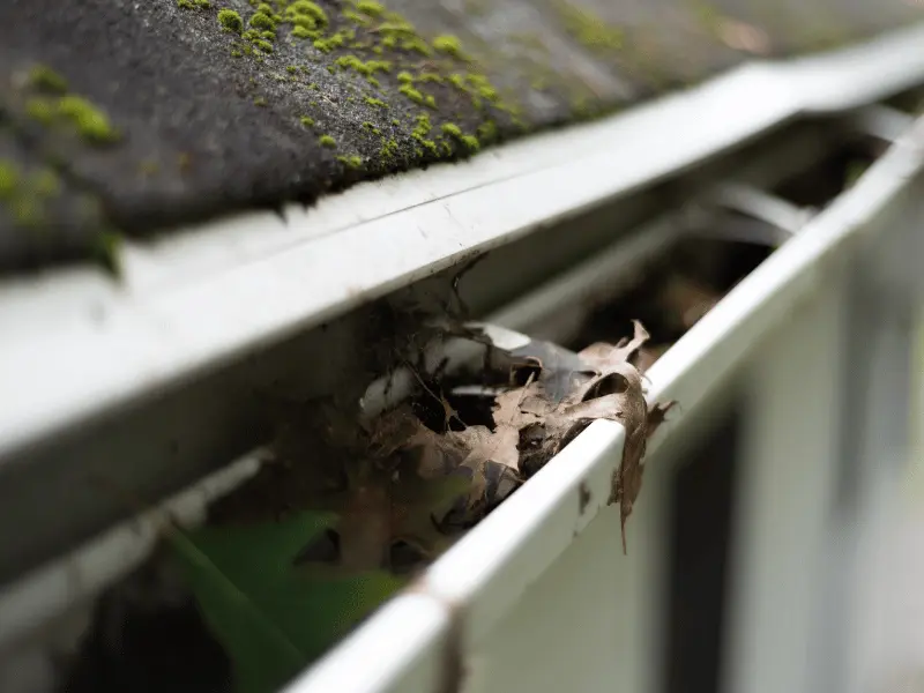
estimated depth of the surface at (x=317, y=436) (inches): 16.5
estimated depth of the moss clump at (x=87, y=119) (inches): 12.6
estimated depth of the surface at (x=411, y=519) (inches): 15.8
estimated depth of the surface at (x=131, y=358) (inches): 11.3
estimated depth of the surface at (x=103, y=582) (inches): 14.0
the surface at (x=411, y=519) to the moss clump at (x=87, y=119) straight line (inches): 7.3
